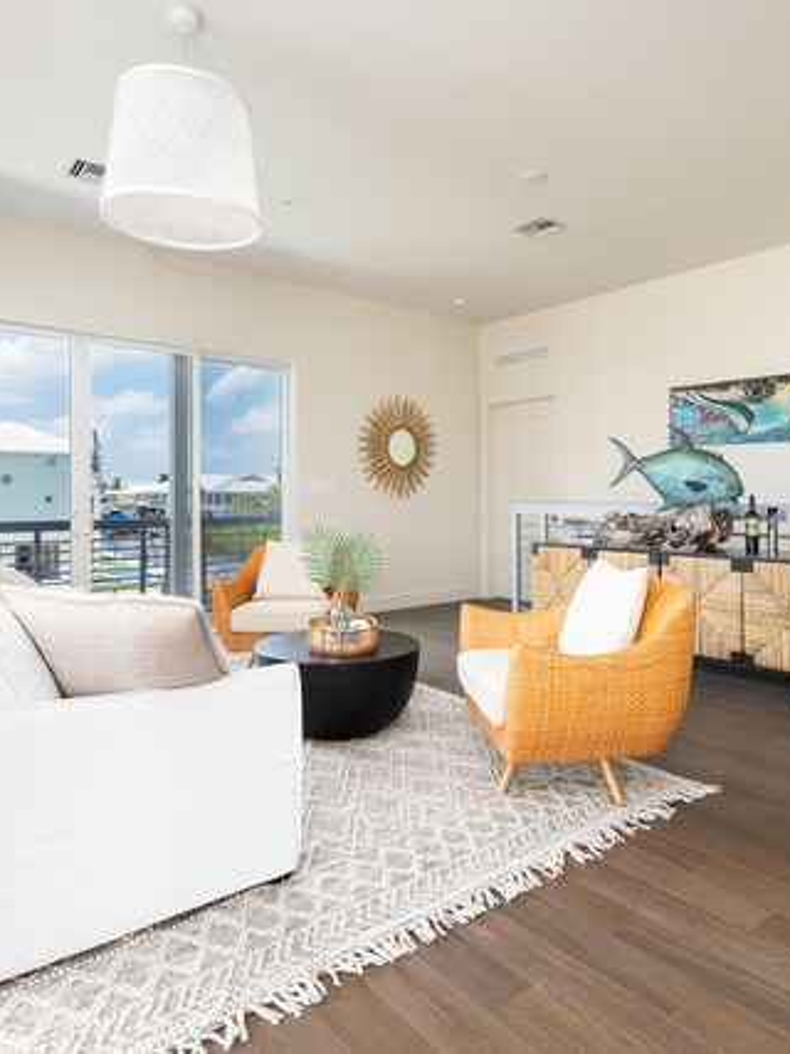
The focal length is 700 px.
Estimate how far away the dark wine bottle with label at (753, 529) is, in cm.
392.6
